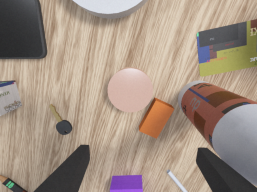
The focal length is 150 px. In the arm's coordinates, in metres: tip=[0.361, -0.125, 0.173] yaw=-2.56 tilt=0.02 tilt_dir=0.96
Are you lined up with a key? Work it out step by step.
Key: at (61, 123)
Going straight down, the gripper lands at: (139, 106)
Offset right in the image ≈ -0.109 m
Offset up in the image ≈ -0.028 m
Image right, in the arm's axes = (cos(yaw), sin(yaw)) = (cos(-2.56), sin(-2.56)) = (-0.836, -0.549)
Image up, in the arm's axes = (-sin(yaw), cos(yaw)) = (0.549, -0.836)
Move = offset right × image right + offset up × image up = -0.109 × (-0.836, -0.549) + (-0.028) × (0.549, -0.836) = (0.076, 0.083) m
Target = tip + move = (0.361, -0.125) + (0.076, 0.083) = (0.437, -0.042) m
Distance to move = √(0.076² + 0.083²) = 0.113 m
Lined up (within 0.02 m)? 0.113 ≥ 0.02, so no
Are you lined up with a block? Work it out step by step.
Block: at (155, 118)
Going straight down, the gripper lands at: (139, 106)
Offset right in the image ≈ 0.022 m
Offset up in the image ≈ -0.011 m
Image right, in the arm's axes = (cos(yaw), sin(yaw)) = (cos(-2.56), sin(-2.56)) = (-0.836, -0.549)
Image up, in the arm's axes = (-sin(yaw), cos(yaw)) = (0.549, -0.836)
Move = offset right × image right + offset up × image up = 0.022 × (-0.836, -0.549) + (-0.011) × (0.549, -0.836) = (-0.024, -0.003) m
Target = tip + move = (0.361, -0.125) + (-0.024, -0.003) = (0.337, -0.128) m
Distance to move = √((-0.024)² + (-0.003)²) = 0.024 m
Lined up (within 0.02 m)? 0.024 ≥ 0.02, so no
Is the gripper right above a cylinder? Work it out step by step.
Cylinder: at (130, 89)
Going straight down, the gripper lands at: (139, 106)
Offset right in the image ≈ -0.012 m
Offset up in the image ≈ 0.027 m
Image right, in the arm's axes = (cos(yaw), sin(yaw)) = (cos(-2.56), sin(-2.56)) = (-0.836, -0.549)
Image up, in the arm's axes = (-sin(yaw), cos(yaw)) = (0.549, -0.836)
Move = offset right × image right + offset up × image up = -0.012 × (-0.836, -0.549) + 0.027 × (0.549, -0.836) = (0.025, -0.016) m
Target = tip + move = (0.361, -0.125) + (0.025, -0.016) = (0.386, -0.141) m
Distance to move = √(0.025² + (-0.016)²) = 0.030 m
Lined up (within 0.02 m)? 0.030 ≥ 0.02, so no
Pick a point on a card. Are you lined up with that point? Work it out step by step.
Card: at (227, 48)
Going straight down, the gripper lands at: (139, 106)
Offset right in the image ≈ 0.102 m
Offset up in the image ≈ 0.077 m
Image right, in the arm's axes = (cos(yaw), sin(yaw)) = (cos(-2.56), sin(-2.56)) = (-0.836, -0.549)
Image up, in the arm's axes = (-sin(yaw), cos(yaw)) = (0.549, -0.836)
Move = offset right × image right + offset up × image up = 0.102 × (-0.836, -0.549) + 0.077 × (0.549, -0.836) = (-0.043, -0.120) m
Target = tip + move = (0.361, -0.125) + (-0.043, -0.120) = (0.318, -0.245) m
Distance to move = √((-0.043)² + (-0.120)²) = 0.127 m
Lined up (within 0.02 m)? 0.127 ≥ 0.02, so no
